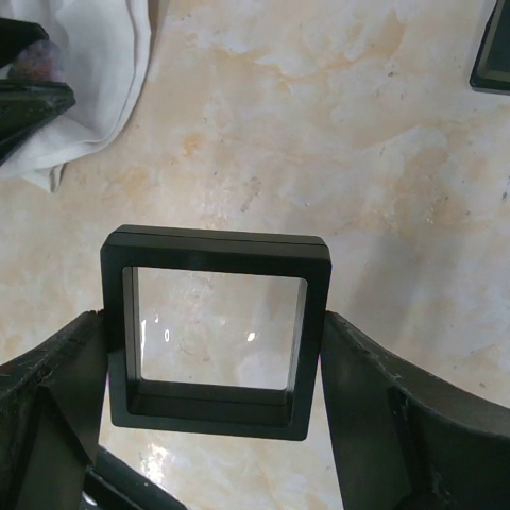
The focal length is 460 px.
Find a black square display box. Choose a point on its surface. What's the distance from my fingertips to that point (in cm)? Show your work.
Where the fingertips would meet: pixel (214, 321), depth ≈ 14.9 cm
Black square display box: pixel (152, 404), depth ≈ 15.5 cm
Forward = object depth - fingertip depth = 15.5 - 14.9 = 0.6 cm
Right of the fingertips ≈ -2.1 cm
Down from the fingertips ≈ 2.9 cm
Straight-line distance = sqrt(forward^2 + right^2 + down^2) = sqrt(0.6^2 + (-2.1)^2 + 2.9^2) = 3.6 cm
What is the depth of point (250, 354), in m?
0.246
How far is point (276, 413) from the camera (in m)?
0.159
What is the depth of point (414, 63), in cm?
20.4
